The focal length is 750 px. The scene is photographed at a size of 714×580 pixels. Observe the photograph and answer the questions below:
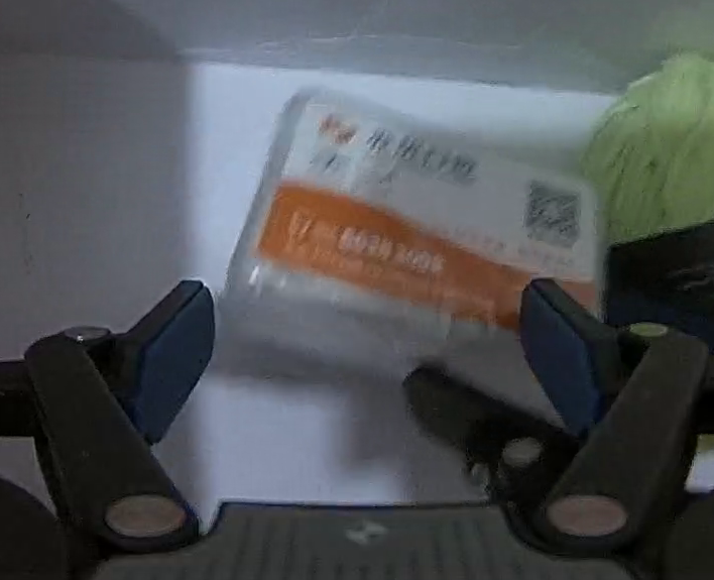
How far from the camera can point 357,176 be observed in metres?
0.170

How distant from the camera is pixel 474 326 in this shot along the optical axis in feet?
0.553

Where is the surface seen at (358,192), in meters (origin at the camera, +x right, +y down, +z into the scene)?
(0.000, -0.022, 0.169)

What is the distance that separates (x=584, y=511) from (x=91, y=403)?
5.6 cm

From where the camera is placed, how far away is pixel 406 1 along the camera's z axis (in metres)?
0.172

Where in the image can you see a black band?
(710,258)

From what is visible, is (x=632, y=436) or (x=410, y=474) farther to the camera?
(x=410, y=474)

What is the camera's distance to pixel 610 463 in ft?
0.243

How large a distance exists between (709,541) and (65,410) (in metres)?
0.070

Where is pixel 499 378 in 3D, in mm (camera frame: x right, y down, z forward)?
(33, 21, 172)

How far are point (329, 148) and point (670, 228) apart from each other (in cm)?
9.2

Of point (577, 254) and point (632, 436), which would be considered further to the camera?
point (577, 254)

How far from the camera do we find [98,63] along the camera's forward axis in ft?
0.637

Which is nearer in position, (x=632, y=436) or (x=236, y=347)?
(x=632, y=436)

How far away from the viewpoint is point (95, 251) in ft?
0.626

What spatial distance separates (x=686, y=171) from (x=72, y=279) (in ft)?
0.548

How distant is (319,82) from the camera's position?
213mm

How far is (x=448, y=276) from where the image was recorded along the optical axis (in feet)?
0.558
